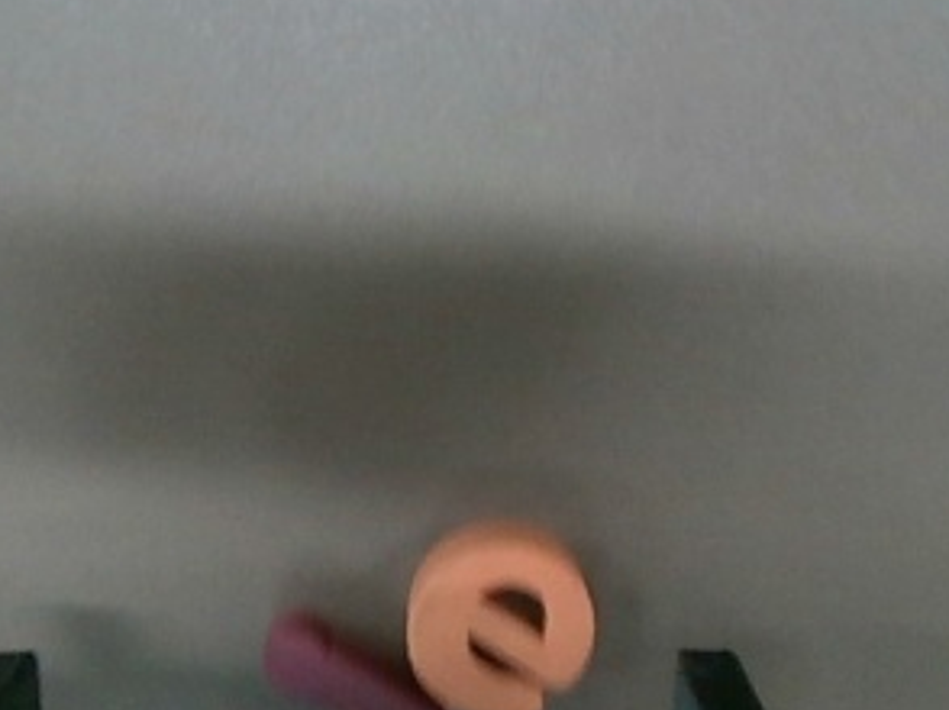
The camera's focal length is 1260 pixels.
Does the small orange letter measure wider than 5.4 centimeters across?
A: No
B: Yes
A
